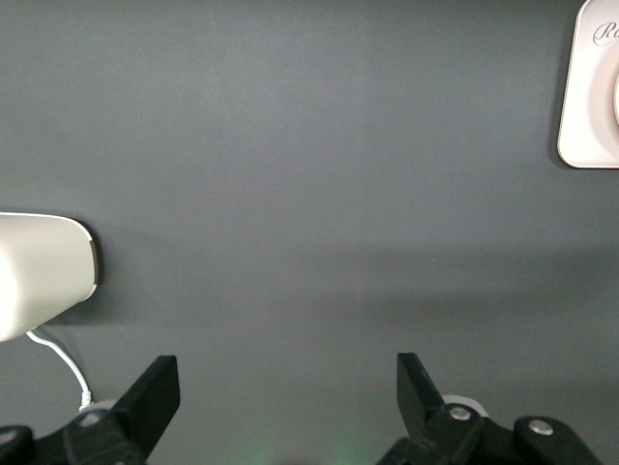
Q: what depth is the point at column 346, row 439 at
A: 629 millimetres
Q: What's the camera depth reading for the point at column 481, row 125?
A: 513 millimetres
Q: Find the distance between the point at column 288, row 254 and the point at column 554, row 406.
A: 497 millimetres
Q: I want to know how far the point at column 542, row 257 is from the point at column 346, row 439.
A: 427 millimetres
Q: Estimate the true distance between the point at column 481, row 125 and the point at column 551, row 303.
A: 292 millimetres
Q: Camera distance of the point at column 288, row 254?
A: 561 millimetres
Q: please estimate depth for the point at column 527, row 244
A: 547 millimetres
Q: Camera-to-point at column 554, row 406 range?
A: 602 millimetres
